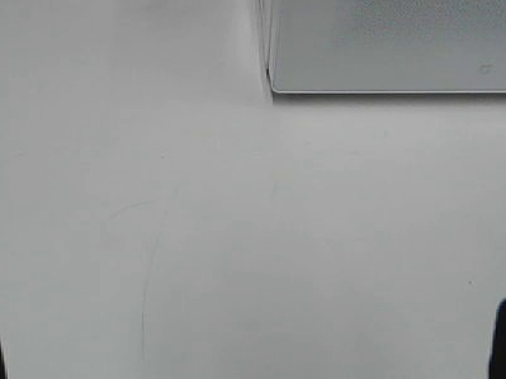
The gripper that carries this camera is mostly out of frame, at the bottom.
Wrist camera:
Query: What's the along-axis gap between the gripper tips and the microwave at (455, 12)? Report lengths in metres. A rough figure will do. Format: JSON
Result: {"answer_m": 0.39}
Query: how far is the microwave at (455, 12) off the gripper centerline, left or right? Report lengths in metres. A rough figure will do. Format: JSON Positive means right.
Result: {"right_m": 0.16}
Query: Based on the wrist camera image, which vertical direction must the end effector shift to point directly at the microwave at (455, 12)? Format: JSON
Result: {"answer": "up"}
